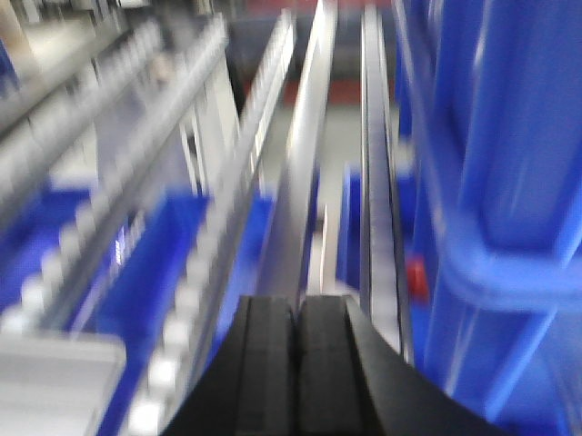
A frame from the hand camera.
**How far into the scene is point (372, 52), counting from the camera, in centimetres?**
Approx. 80.4 centimetres

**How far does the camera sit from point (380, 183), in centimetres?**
Approx. 50.3 centimetres

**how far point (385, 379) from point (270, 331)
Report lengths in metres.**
Approx. 0.027 metres

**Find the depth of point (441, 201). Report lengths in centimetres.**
Approx. 24.2 centimetres

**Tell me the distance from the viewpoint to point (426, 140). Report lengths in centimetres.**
Approx. 29.4 centimetres

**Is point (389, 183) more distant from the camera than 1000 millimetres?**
Nope

